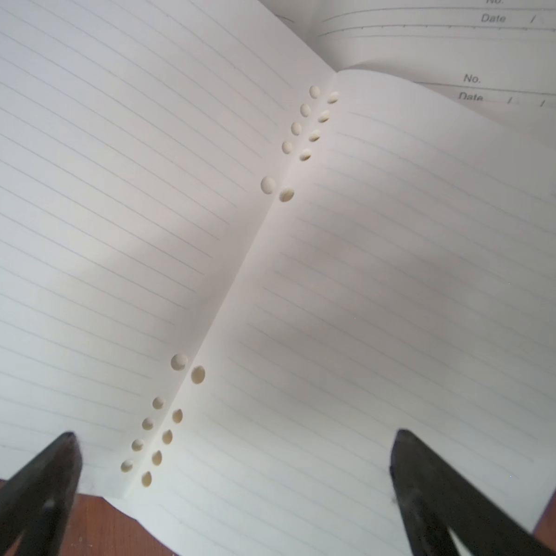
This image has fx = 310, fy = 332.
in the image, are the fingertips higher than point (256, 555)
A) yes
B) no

A) yes

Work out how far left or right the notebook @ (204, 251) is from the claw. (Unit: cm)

1.9 cm left

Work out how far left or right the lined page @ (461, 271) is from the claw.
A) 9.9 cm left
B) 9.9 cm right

B) 9.9 cm right

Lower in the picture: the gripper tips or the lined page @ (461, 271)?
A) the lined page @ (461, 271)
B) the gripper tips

B) the gripper tips

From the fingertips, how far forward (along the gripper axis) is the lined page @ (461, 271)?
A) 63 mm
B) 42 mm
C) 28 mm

A) 63 mm

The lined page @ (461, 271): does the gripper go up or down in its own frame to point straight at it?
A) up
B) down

A) up

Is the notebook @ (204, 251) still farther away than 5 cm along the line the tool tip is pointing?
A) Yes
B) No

A) Yes

